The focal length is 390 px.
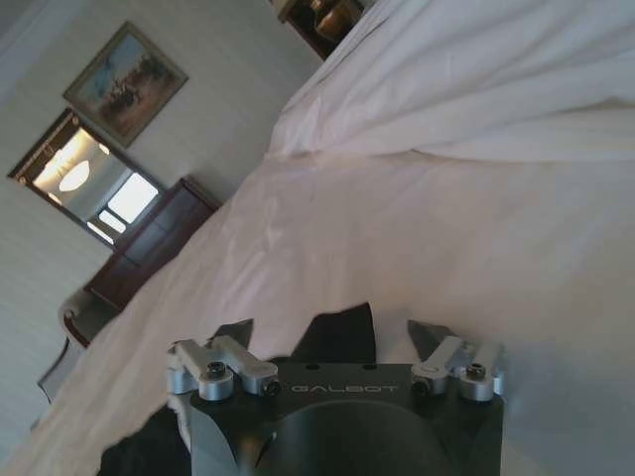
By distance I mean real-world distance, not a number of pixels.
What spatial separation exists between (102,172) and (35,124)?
1.957 ft

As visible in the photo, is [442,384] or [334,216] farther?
[334,216]

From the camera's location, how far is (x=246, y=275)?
547 mm

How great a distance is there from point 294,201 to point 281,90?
9.921 ft

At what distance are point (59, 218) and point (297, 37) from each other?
2.532 meters

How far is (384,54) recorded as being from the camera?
0.370 meters

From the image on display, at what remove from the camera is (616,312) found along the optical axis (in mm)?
126

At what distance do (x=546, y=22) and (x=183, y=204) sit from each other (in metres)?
3.018

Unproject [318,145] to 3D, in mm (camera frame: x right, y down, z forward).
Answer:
(10, -170, 685)

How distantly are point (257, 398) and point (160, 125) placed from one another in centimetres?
352.7

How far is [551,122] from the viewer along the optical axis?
16.9 centimetres

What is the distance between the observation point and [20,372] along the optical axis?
3408 mm

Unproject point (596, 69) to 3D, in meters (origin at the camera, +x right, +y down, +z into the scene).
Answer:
(0.098, -0.059, 0.133)

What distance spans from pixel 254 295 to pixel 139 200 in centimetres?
328.9

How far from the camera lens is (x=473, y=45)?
22.9 cm

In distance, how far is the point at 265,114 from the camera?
3.402m

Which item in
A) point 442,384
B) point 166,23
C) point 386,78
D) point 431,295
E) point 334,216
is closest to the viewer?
point 442,384

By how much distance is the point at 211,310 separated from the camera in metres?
0.575

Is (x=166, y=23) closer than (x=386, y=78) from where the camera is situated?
No

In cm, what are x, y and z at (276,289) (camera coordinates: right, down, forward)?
(-3.5, 4.5, 37.0)

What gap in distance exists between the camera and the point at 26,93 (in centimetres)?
300.0

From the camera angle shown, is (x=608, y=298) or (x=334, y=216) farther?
(x=334, y=216)

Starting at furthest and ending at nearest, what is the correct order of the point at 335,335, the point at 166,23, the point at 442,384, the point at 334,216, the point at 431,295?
the point at 166,23, the point at 334,216, the point at 335,335, the point at 431,295, the point at 442,384
